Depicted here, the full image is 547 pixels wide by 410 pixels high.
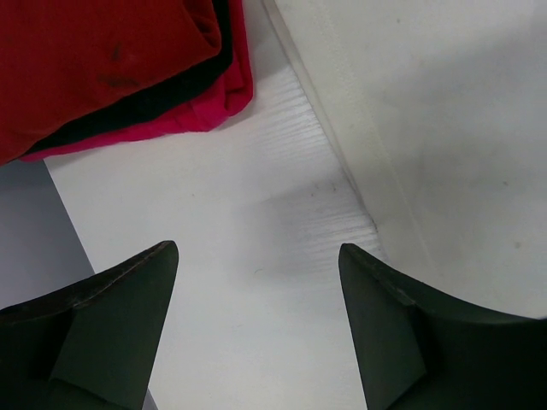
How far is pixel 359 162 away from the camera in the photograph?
0.17 meters

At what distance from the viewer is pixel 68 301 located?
3.18 inches

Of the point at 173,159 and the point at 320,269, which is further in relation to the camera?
the point at 173,159

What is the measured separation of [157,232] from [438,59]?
211 millimetres

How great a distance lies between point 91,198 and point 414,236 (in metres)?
0.25

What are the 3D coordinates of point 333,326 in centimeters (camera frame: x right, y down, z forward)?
(4.1, 7.5, 21.3)

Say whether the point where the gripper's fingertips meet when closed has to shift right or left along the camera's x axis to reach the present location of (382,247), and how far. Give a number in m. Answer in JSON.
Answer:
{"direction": "right", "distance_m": 0.067}

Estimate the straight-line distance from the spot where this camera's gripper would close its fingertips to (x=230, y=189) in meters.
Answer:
0.07

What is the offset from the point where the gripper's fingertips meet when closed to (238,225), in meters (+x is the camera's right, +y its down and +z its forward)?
(-0.016, -0.007, 0.072)

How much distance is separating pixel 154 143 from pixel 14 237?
18.4cm

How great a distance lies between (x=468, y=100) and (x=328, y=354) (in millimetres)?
170

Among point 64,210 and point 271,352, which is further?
point 64,210

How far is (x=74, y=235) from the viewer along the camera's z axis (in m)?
0.34

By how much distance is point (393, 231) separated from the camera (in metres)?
0.18

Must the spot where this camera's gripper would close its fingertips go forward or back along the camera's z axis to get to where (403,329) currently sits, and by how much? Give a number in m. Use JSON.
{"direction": "back", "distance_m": 0.068}

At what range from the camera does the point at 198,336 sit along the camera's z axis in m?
0.27

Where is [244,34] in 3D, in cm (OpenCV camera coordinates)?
(-1.4, -9.2, 17.4)

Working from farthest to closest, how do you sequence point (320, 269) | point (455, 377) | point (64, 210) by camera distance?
point (64, 210)
point (320, 269)
point (455, 377)

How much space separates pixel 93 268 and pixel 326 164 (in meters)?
0.24

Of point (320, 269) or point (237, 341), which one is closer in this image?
point (320, 269)

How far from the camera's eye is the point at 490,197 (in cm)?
15.4

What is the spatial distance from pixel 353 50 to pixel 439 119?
5.2cm

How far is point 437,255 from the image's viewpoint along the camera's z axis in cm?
17.2

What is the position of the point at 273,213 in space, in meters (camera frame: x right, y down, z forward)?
(0.002, 0.002, 0.207)

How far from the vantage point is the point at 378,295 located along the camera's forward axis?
10.0 cm

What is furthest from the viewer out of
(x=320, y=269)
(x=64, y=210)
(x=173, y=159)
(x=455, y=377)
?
(x=64, y=210)

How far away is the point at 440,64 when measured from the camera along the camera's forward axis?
0.482 ft
